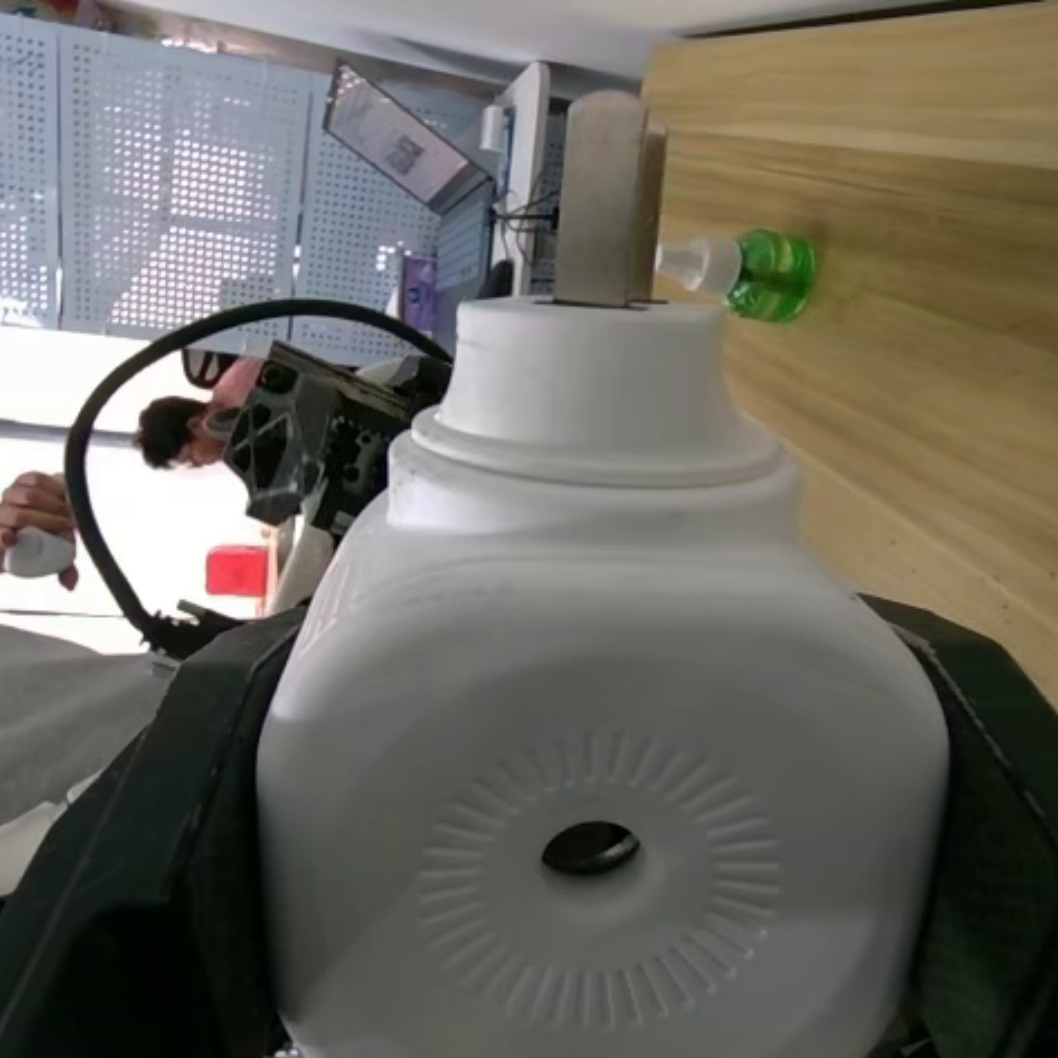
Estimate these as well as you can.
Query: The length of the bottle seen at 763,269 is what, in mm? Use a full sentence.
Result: The overall length of the bottle seen at 763,269 works out to 71 mm.
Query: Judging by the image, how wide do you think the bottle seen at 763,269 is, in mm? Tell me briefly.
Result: The bottle seen at 763,269 has a width of 36 mm.
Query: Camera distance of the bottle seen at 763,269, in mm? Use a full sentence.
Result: The distance from the camera to the bottle seen at 763,269 comes out to 432 mm.
